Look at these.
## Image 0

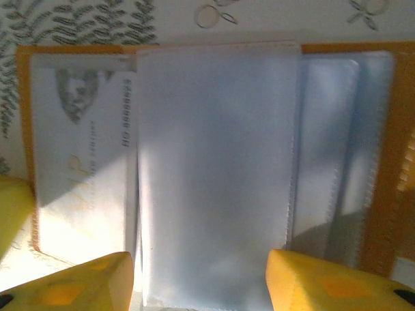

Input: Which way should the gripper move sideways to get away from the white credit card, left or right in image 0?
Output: Right
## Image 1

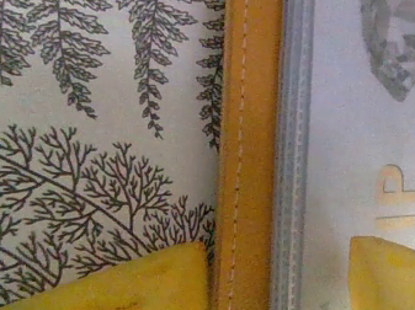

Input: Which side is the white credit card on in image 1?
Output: Right
